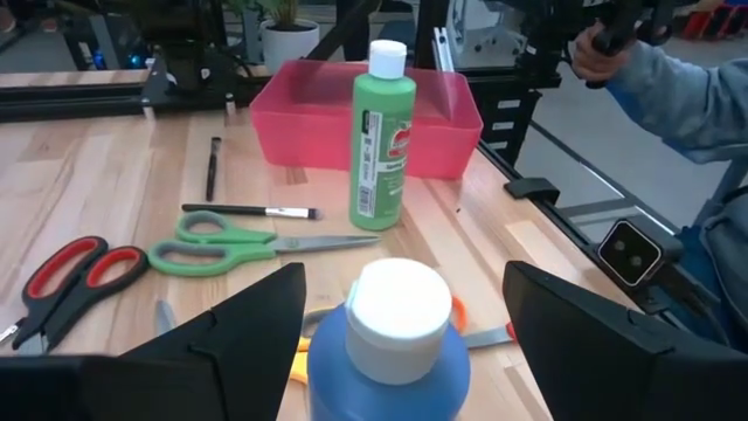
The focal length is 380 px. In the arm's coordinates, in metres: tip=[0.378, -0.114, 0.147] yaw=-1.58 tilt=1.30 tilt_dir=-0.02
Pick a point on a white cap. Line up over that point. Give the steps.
White cap: at (401, 306)
Where the gripper would land: (411, 280)
Offset right in the picture ~ -0.004 m
Offset up in the picture ~ -0.012 m
Picture right, in the arm's axes = (cos(yaw), sin(yaw)) = (cos(-1.58), sin(-1.58)) = (-0.009, -1.000)
Picture up, in the arm's axes = (-sin(yaw), cos(yaw)) = (1.000, -0.009)
Move = offset right * picture right + offset up * picture up = -0.004 * (-0.009, -1.000) + (-0.012) * (1.000, -0.009) = (-0.012, 0.004) m
New position = tip + move = (0.378, -0.114) + (-0.012, 0.004) = (0.366, -0.110) m
Distance to move = sqrt((-0.012)**2 + 0.004**2) = 0.013 m
Lined up already (within 0.02 m)? 0.013 < 0.02, so yes
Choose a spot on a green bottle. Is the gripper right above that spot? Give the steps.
Green bottle: at (383, 139)
Where the gripper would land: (411, 280)
Offset right in the picture ~ -0.004 m
Offset up in the picture ~ 0.208 m
Picture right, in the arm's axes = (cos(yaw), sin(yaw)) = (cos(-1.58), sin(-1.58)) = (-0.009, -1.000)
Picture up, in the arm's axes = (-sin(yaw), cos(yaw)) = (1.000, -0.009)
Move = offset right * picture right + offset up * picture up = -0.004 * (-0.009, -1.000) + 0.208 * (1.000, -0.009) = (0.208, 0.002) m
New position = tip + move = (0.378, -0.114) + (0.208, 0.002) = (0.586, -0.112) m
Distance to move = sqrt(0.208**2 + 0.002**2) = 0.208 m
Lined up (within 0.02 m)? 0.208 >= 0.02, so no
